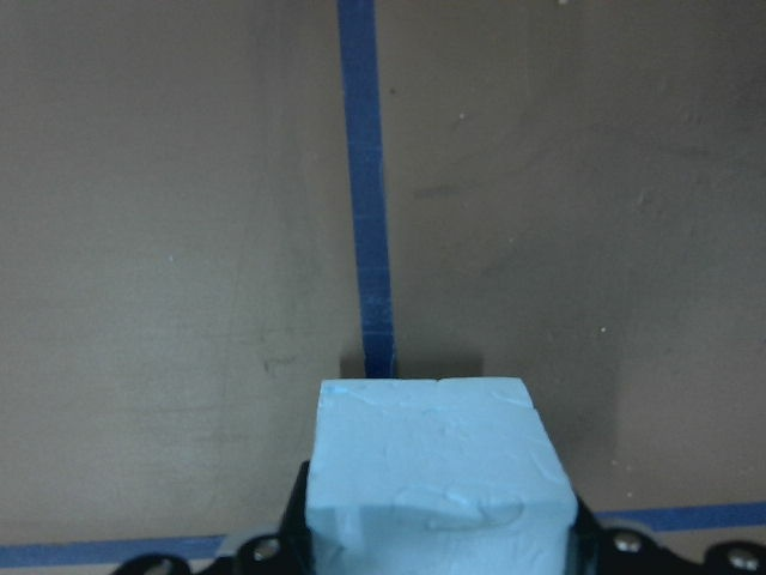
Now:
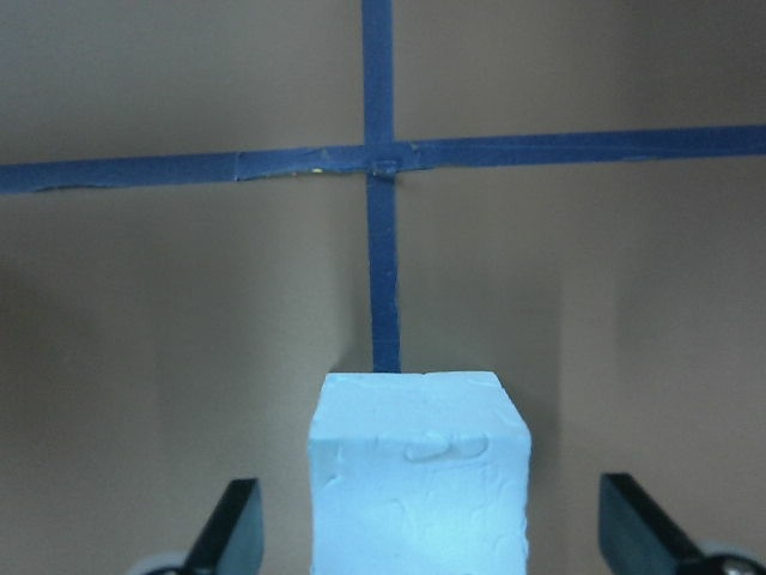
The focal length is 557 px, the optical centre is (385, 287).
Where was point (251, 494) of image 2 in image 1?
on the gripper
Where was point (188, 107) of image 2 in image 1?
out of view
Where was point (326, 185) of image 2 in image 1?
out of view
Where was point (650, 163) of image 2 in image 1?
out of view
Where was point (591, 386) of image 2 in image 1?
out of view
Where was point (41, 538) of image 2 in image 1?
out of view
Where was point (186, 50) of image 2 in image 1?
out of view
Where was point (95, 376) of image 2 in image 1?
out of view
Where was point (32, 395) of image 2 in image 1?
out of view
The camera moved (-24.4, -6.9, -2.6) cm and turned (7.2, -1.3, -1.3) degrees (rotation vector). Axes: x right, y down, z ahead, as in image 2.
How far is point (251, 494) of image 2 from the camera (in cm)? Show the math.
Match in image 1: it moves with the camera, so can't triangulate
Depth ≈ 13.7 cm
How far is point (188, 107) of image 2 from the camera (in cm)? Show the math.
Match in image 1: out of view, so can't triangulate
Depth ≈ 19.2 cm
